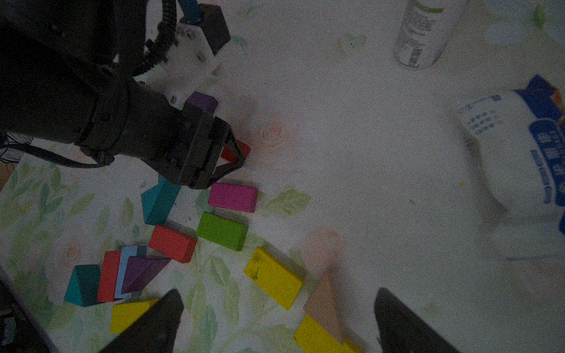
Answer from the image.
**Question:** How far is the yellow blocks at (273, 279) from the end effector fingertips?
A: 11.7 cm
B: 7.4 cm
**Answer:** A

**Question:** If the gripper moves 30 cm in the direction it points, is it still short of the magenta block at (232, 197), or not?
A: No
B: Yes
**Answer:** A

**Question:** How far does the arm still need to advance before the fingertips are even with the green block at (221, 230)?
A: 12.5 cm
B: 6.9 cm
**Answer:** A

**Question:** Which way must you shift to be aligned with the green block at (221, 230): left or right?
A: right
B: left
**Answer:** B

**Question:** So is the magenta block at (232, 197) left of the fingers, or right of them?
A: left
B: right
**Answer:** A

